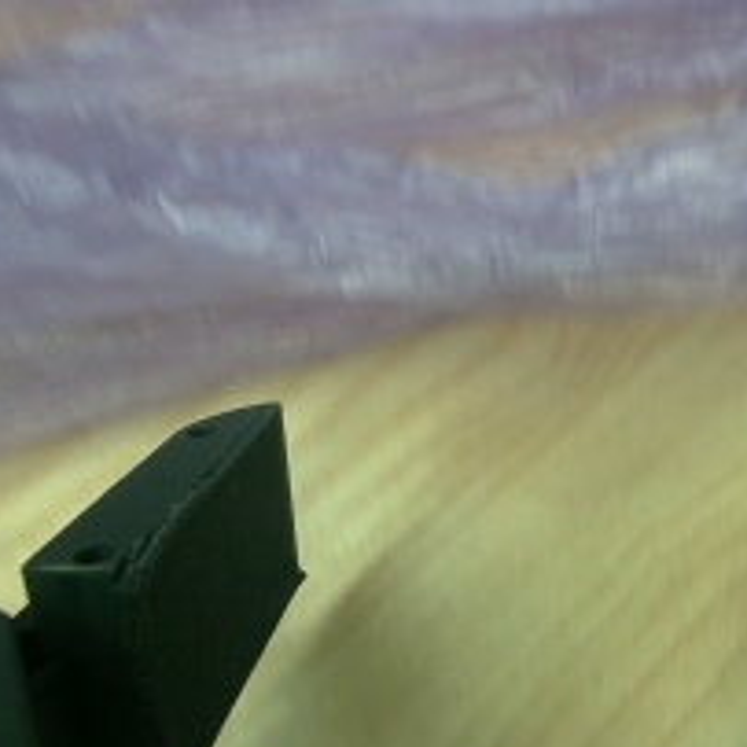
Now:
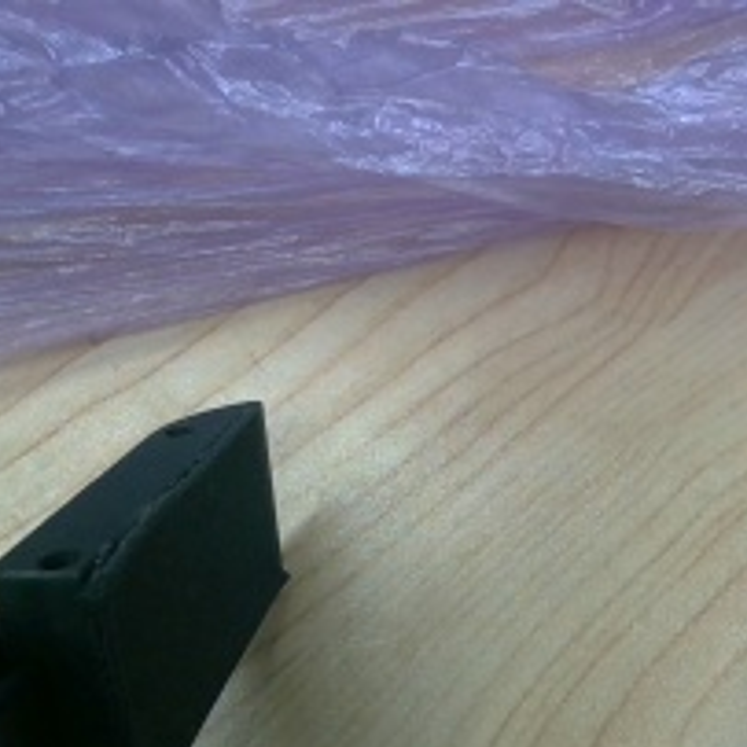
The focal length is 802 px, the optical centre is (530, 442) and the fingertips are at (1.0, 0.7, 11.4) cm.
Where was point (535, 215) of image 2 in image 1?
[480, 306]
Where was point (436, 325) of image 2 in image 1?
[398, 401]
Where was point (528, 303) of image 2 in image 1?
[485, 377]
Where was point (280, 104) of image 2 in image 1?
[234, 230]
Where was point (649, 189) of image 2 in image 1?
[580, 289]
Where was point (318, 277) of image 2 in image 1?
[286, 363]
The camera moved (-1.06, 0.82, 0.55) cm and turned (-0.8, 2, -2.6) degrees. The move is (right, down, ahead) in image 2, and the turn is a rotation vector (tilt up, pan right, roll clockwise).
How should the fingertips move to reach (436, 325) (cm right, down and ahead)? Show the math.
Match in image 1: (398, 401)
Lens distortion: small
With the camera's turn undone = (398, 401) rotated by (0.8, -2, 2.6) degrees = (371, 383)
Parallax in x = 371 - 436 = -65 px
Pixels from centre = 371 - 530 = -159 px
Depth = (focal length * move right - pixels from centre * move ahead) / parallax = (802 * (-1.06) - (-159) * 0.55) / (-65) = (-850.12 - (-87.45)) / (-65) = -762.67 / (-65) = 11.7 cm
Right of the camera = (x - centre x) * depth / focal length = (436 - 530) * 11.7 / 802 = -1.4 cm
Down from the camera = (y - centre y) * depth / focal length = (325 - 442) * 11.7 / 802 = -1.7 cm
From the fingertips = (right, down, depth) - fingertips = (-1.4, -1.7, 11.7) - (1.0, 0.7, 11.4) = (-2.4, -2.4, 0.3) cm
Would the fingertips close on that exact spot? no
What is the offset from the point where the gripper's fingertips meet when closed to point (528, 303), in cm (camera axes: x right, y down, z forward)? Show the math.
Match in image 1: (485, 377)
Lens distortion: small
With the camera's turn undone = (485, 377) rotated by (0.8, -2, 2.6) degrees = (460, 363)
Parallax in x = 460 - 528 = -68 px
Pixels from centre = 460 - 530 = -70 px
Depth = (focal length * move right - pixels from centre * move ahead) / parallax = (802 * (-1.06) - (-70) * 0.55) / (-68) = (-850.12 - (-38.5)) / (-68) = -811.62 / (-68) = 11.9 cm
Right of the camera = (x - centre x) * depth / focal length = (528 - 530) * 11.9 / 802 = 0.0 cm
Down from the camera = (y - centre y) * depth / focal length = (303 - 442) * 11.9 / 802 = -2.1 cm
From the fingertips = (right, down, depth) - fingertips = (0.0, -2.1, 11.9) - (1.0, 0.7, 11.4) = (-1.0, -2.8, 0.5) cm
Would the fingertips close on that exact spot? no
